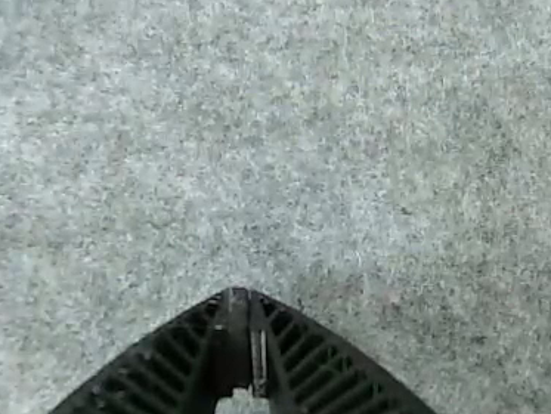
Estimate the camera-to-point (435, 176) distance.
Roughly 15.7 cm.

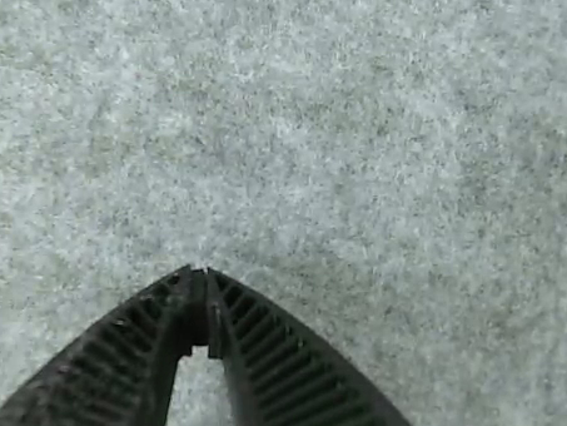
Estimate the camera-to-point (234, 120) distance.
Roughly 14.7 cm.

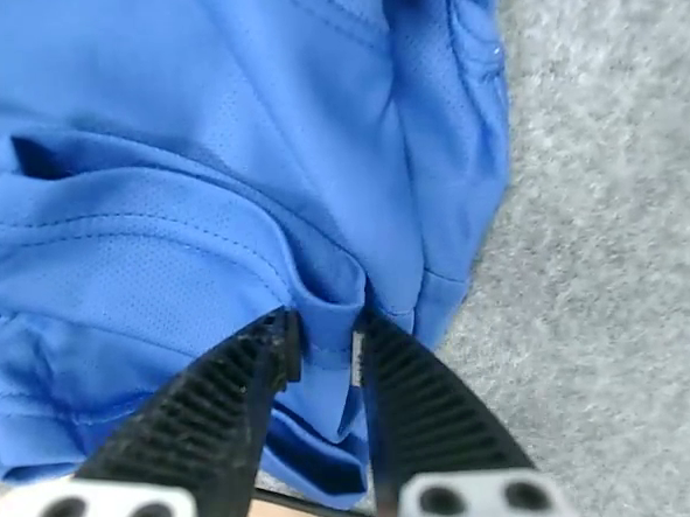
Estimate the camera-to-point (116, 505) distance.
Roughly 7.5 cm.

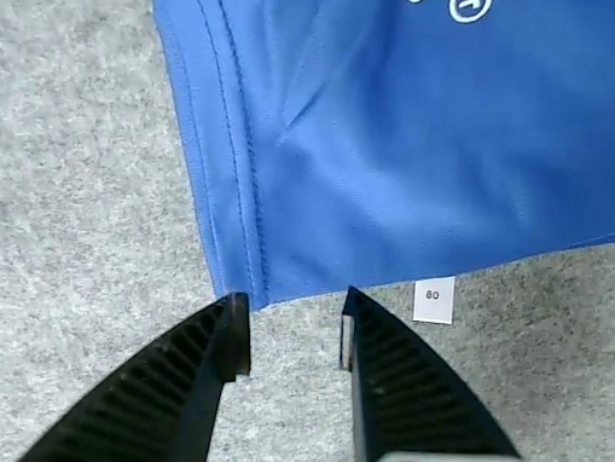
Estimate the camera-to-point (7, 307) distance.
Roughly 20.6 cm.

